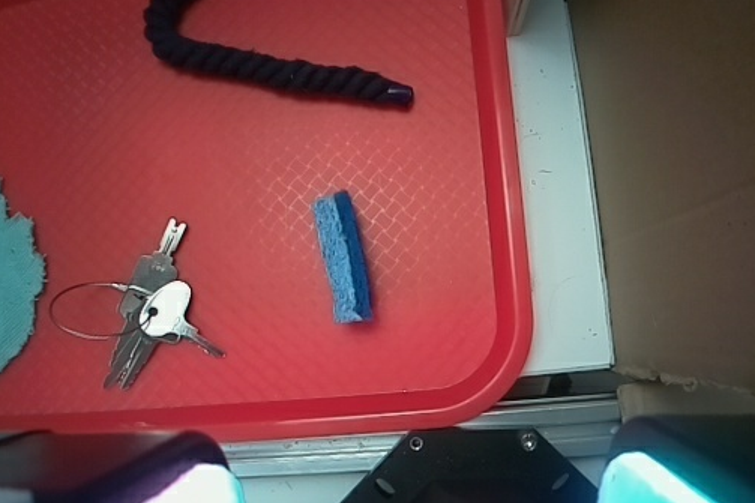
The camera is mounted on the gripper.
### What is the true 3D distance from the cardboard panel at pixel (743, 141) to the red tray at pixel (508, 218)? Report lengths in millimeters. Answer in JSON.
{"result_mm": 130}

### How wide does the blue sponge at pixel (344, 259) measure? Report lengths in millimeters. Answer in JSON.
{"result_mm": 23}

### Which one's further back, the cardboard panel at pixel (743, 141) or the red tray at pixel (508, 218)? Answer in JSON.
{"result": "red tray"}

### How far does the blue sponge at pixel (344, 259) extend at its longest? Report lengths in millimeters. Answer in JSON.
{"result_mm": 73}

